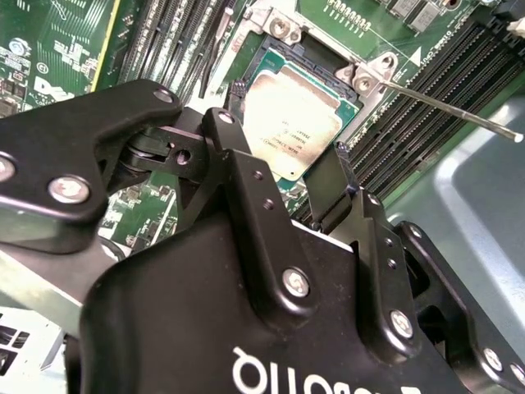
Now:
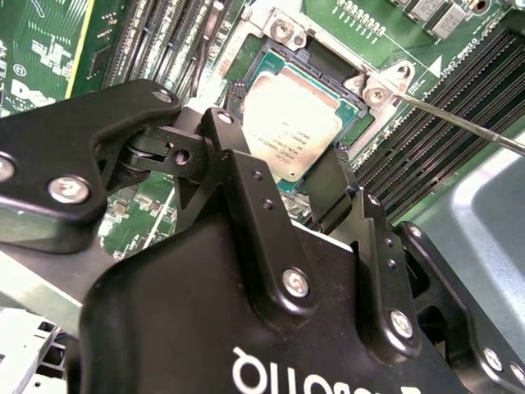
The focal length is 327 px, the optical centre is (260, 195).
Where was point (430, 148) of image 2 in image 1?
[414, 130]
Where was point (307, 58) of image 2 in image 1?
[302, 52]
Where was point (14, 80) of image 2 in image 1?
[37, 77]
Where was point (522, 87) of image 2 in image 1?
[491, 73]
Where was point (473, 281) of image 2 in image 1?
[453, 246]
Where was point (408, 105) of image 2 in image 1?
[393, 91]
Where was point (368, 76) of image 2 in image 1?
[357, 67]
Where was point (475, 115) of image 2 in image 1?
[452, 98]
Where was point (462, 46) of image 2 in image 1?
[438, 38]
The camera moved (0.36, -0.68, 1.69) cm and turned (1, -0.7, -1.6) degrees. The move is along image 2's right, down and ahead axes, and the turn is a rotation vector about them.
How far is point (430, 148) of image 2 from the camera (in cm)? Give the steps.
In image 1: (414, 130)
Lens distortion: small
Corrected for the turn = (414, 130) rotated by (-1, 0.7, 1.6) degrees = (420, 140)
Parallax in x = 420 - 430 = -10 px
Pixels from centre = 420 - 260 = 160 px
Depth = (focal length * move right - pixels from centre * move ahead) / parallax = (327 * 0.36 - 160 * 1.69) / (-10) = (117.72 - 270.4) / (-10) = -152.68 / (-10) = 15.3 cm
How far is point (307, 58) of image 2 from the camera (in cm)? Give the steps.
In image 1: (302, 52)
Lens distortion: small
Corrected for the turn = (302, 52) rotated by (-1, 0.7, 1.6) degrees = (310, 60)
Parallax in x = 310 - 307 = 3 px, too small to triangulate
Estimated depth ≈ 12.8 cm
